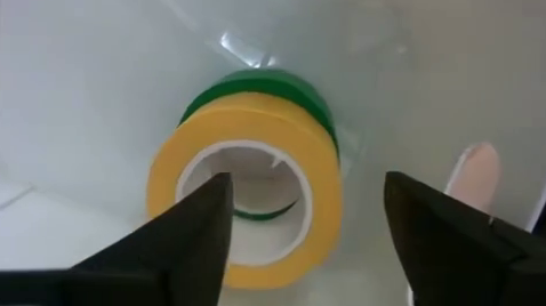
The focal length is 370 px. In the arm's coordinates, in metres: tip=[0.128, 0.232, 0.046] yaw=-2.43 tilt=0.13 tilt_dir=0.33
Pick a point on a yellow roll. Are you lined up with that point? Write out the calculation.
Yellow roll: pixel (245, 188)
Spot straight below the gripper: (318, 191)
Error right in the image ≈ -0.033 m
Error up in the image ≈ -0.022 m
Image right, in the arm's axes = (cos(yaw), sin(yaw)) = (cos(-2.43), sin(-2.43)) = (-0.757, -0.653)
Image up, in the arm's axes = (-sin(yaw), cos(yaw)) = (0.653, -0.757)
Move = error right × image right + error up × image up = -0.033 × (-0.757, -0.653) + (-0.022) × (0.653, -0.757) = (0.011, 0.038) m
New position = tip + move = (0.128, 0.232) + (0.011, 0.038) = (0.139, 0.270) m
Length of the move = √(0.011² + 0.038²) = 0.040 m
Lined up (within 0.02 m)? 0.040 ≥ 0.02, so no
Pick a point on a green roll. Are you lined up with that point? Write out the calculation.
Green roll: pixel (290, 86)
Spot straight below the gripper: (318, 191)
Error right in the image ≈ -0.013 m
Error up in the image ≈ 0.025 m
Image right, in the arm's axes = (cos(yaw), sin(yaw)) = (cos(-2.43), sin(-2.43)) = (-0.757, -0.653)
Image up, in the arm's axes = (-sin(yaw), cos(yaw)) = (0.653, -0.757)
Move = error right × image right + error up × image up = -0.013 × (-0.757, -0.653) + 0.025 × (0.653, -0.757) = (0.026, -0.010) m
New position = tip + move = (0.128, 0.232) + (0.026, -0.010) = (0.154, 0.222) m
Length of the move = √(0.026² + (-0.010)²) = 0.028 m
Lined up (within 0.02 m)? 0.028 ≥ 0.02, so no
